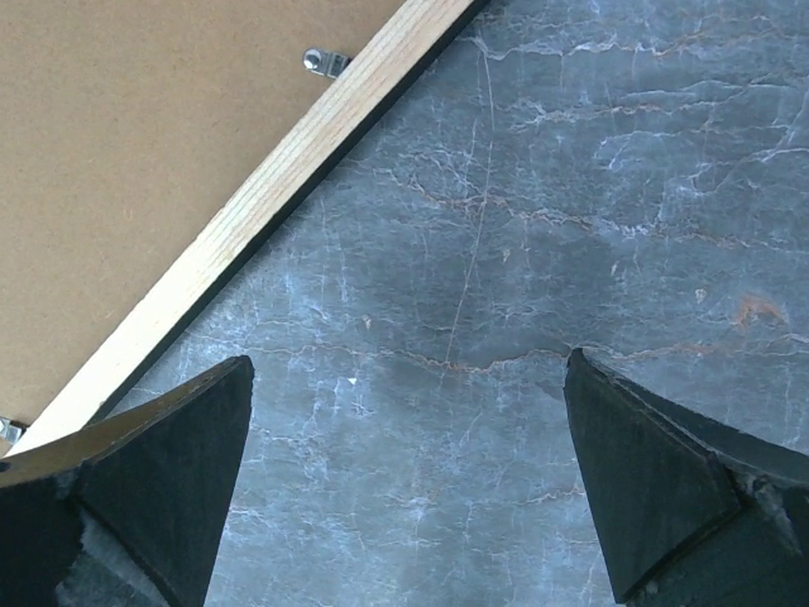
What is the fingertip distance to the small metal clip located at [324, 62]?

~0.113 m

